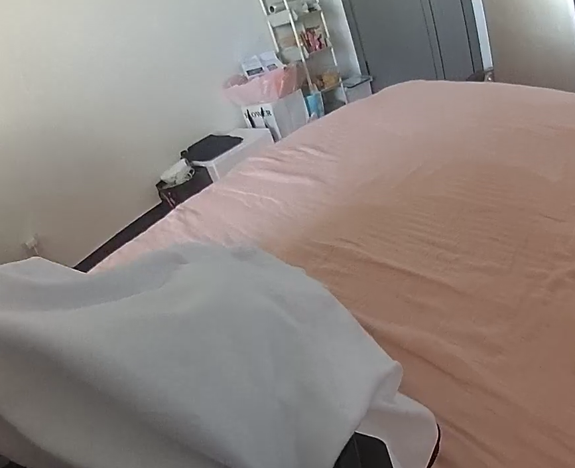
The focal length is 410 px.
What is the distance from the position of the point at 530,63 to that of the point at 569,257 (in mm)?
1643

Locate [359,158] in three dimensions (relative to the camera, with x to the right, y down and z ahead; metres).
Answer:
(0.128, -0.138, 0.727)

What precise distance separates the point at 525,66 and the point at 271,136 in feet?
4.267

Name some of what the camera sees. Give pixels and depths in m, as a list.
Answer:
- white shelf rack (294,28): 2.160 m
- pink bed sheet (572,300): 0.323 m

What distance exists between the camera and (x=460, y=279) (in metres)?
0.398

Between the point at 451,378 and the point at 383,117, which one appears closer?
the point at 451,378

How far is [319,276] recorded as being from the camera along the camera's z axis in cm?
47.4

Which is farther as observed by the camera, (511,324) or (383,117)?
(383,117)

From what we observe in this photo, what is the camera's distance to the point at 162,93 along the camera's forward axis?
1.872m

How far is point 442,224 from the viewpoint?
0.490m

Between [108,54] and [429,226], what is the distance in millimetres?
1755

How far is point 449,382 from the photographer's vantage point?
299 mm

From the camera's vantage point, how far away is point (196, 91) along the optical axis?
1996 mm

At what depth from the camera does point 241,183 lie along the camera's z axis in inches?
30.62

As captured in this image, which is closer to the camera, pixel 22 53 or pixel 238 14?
pixel 22 53

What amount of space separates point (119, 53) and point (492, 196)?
1786mm

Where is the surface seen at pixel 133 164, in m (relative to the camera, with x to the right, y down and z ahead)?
(-0.733, -0.346, 1.847)

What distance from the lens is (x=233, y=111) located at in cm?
215.3
